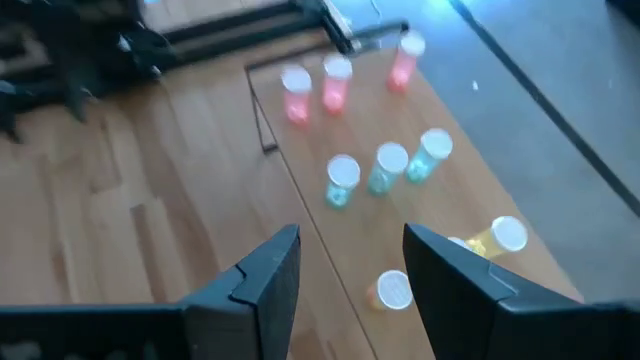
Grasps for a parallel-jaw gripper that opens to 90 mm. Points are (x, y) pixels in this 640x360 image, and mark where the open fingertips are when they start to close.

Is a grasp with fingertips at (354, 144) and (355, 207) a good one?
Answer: No

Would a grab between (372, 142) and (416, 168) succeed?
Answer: No

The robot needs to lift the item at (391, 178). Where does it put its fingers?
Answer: [[360, 160], [407, 186]]

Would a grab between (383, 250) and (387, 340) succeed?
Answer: Yes

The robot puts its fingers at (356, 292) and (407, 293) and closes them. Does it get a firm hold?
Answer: Yes

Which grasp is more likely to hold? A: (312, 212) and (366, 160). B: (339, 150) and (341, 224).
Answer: B

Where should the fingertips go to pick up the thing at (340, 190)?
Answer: [[314, 177], [364, 193]]

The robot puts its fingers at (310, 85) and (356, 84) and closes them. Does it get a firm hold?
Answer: Yes

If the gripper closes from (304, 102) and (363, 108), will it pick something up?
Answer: No

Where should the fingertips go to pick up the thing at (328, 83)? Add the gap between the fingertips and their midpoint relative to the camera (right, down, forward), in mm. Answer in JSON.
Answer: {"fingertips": [[316, 97], [353, 77]], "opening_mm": 48, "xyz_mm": [9, -96, 337]}

